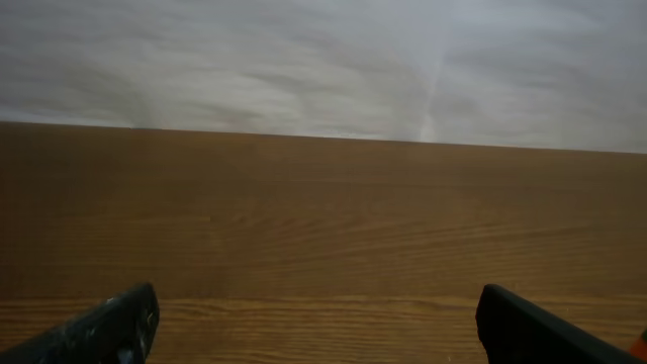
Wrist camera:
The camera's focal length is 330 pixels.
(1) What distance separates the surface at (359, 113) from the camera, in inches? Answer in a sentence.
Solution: In this image, the depth of the surface at (359, 113) is roughly 24.8 inches.
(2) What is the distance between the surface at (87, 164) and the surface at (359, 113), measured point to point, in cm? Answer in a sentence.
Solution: As the crow flies, the surface at (87, 164) to the surface at (359, 113) is 46.0 centimeters.
